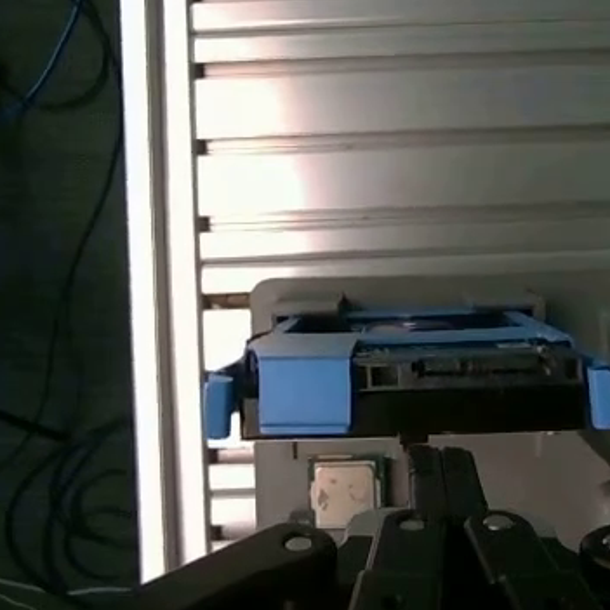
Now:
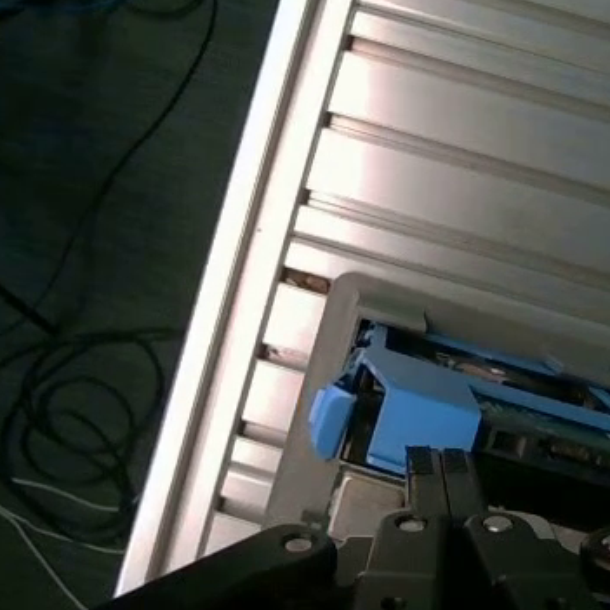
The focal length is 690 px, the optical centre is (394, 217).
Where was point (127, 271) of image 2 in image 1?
[116, 358]
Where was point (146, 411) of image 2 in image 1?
hidden
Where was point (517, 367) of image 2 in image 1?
[436, 316]
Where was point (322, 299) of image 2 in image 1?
[247, 313]
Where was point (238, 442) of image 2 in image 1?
[213, 470]
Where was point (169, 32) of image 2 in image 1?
[83, 118]
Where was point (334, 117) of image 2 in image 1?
[206, 142]
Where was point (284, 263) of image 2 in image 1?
[201, 291]
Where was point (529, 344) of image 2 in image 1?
[449, 293]
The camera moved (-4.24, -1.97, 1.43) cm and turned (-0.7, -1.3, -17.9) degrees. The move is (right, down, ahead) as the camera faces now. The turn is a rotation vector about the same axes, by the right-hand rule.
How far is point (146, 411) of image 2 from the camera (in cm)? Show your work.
In image 1: hidden, so can't triangulate
Depth ≈ 117.6 cm
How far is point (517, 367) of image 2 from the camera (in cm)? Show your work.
In image 1: (436, 316)
Lens distortion: small
With the camera's turn undone = (436, 316) rotated by (0.7, 1.3, 17.9) degrees = (420, 318)
Disparity in x = 420 − 517 = -97 px
Pixels from centre = 420 − 394 = 26 px
Depth = (focal length × move right − pixels from centre × move ahead) ÷ disparity = (690 × (-4.24) − 26 × 1.43) ÷ (-97) = (-2925.6 − 37.18) ÷ (-97) = -2962.78 ÷ (-97) = 30.5 cm
